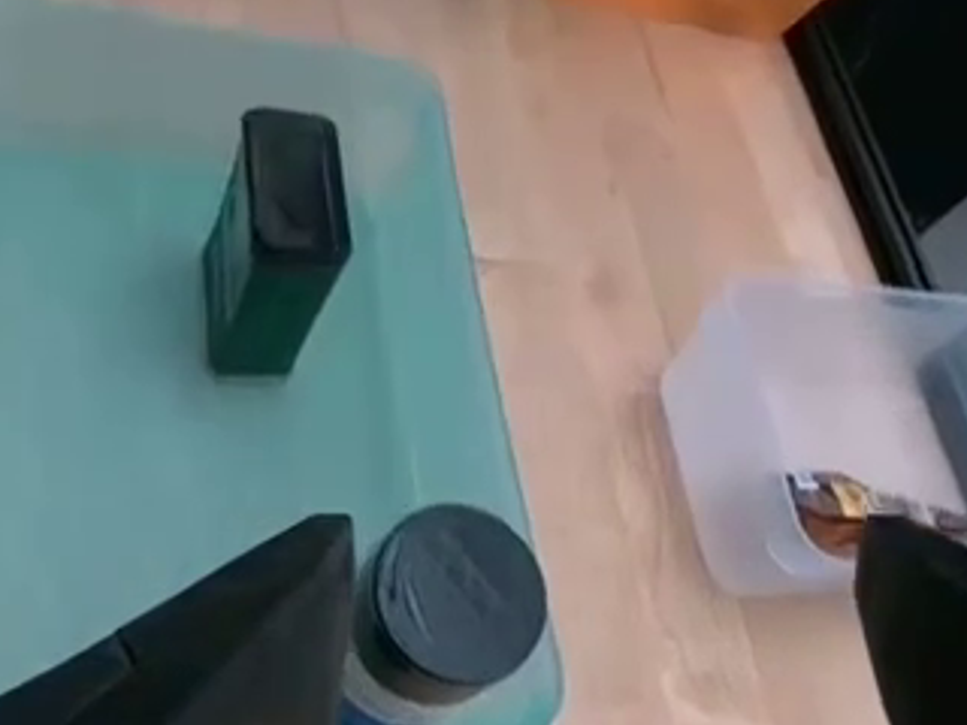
- fingertip-to-dark-lidded jar at <442, 608> distance: 12cm.
- the dark block at <279, 240> sideways distance from gripper: 8cm to the left.
- depth at the dark block at <279, 240>: 29cm.
